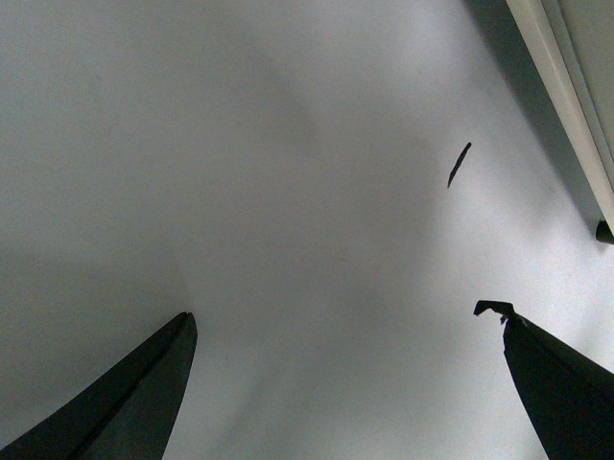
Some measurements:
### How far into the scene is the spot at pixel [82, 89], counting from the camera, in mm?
80 mm

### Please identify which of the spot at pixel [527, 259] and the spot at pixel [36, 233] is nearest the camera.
the spot at pixel [36, 233]

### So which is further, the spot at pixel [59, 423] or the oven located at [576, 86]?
the oven located at [576, 86]

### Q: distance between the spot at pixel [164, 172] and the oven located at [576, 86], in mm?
151 mm

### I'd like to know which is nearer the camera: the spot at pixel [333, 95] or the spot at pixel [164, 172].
the spot at pixel [164, 172]

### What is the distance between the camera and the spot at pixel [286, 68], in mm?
106 mm

